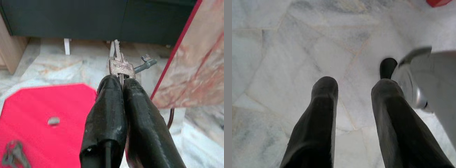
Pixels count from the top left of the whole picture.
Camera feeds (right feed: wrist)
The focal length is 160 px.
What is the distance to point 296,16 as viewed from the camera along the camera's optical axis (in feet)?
1.929

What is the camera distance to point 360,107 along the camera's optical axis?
0.615 meters

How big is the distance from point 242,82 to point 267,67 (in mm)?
134

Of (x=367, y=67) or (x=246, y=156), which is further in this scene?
(x=246, y=156)

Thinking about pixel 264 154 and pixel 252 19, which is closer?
pixel 252 19

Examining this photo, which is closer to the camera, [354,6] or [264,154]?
[354,6]

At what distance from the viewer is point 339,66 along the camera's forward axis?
600mm

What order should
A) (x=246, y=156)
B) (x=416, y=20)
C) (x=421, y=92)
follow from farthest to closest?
(x=246, y=156), (x=416, y=20), (x=421, y=92)

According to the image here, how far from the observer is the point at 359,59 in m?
0.589

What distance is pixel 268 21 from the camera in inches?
23.71

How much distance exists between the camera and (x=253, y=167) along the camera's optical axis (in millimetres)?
710

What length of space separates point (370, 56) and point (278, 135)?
19.81 inches

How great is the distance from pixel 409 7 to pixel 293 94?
545mm

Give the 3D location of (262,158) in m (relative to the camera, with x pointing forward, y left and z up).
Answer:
(0.698, 0.361, -0.329)

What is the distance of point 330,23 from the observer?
22.81 inches

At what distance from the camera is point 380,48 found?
1.887 feet

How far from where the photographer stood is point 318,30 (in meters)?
0.588

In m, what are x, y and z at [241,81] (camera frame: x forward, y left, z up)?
(0.655, 0.430, 0.009)

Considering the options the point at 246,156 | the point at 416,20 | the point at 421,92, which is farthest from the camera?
the point at 246,156

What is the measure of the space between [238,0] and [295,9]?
0.767ft

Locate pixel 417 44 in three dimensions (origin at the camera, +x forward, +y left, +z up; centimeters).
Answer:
(56.2, -26.6, 14.1)

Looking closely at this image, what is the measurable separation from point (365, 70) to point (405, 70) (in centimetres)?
32.3

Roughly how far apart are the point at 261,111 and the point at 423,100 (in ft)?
2.106
